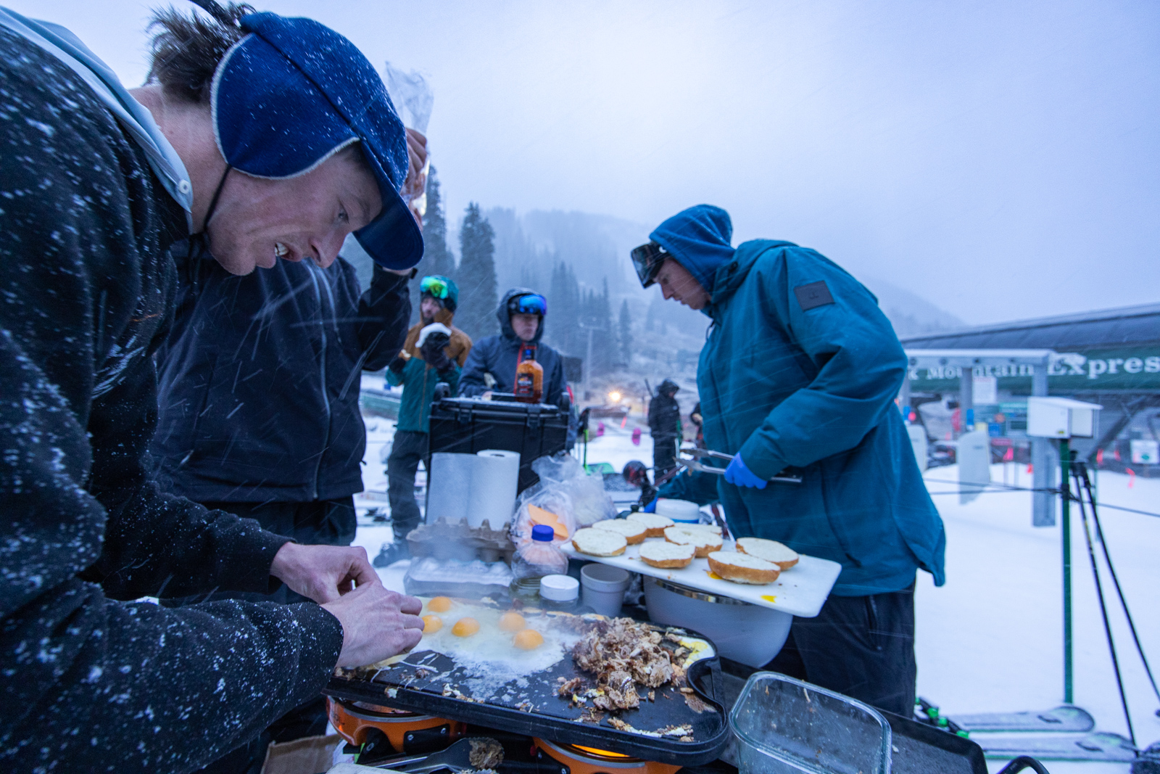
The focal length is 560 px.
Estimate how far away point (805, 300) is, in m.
1.213
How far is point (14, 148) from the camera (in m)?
0.440
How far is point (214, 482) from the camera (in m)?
1.168
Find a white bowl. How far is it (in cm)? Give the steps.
Location: (721, 621)
Opposite edges: (645, 593), (784, 643)
Apparent size = √((784 − 645)² + (643 − 593)²) = 148 px
Real size ≈ 26.0 cm
Distance from the camera = focal length × real size / apparent size = 560 × 26.0 / 148 = 98.4 cm
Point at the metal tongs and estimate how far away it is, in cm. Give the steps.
Location: (728, 458)
Opposite edges: (678, 458), (800, 478)
Apparent size = √((800 − 678)² + (478 − 458)²) = 124 px
Real size ≈ 27.8 cm
Distance from the camera = focal length × real size / apparent size = 560 × 27.8 / 124 = 125.5 cm
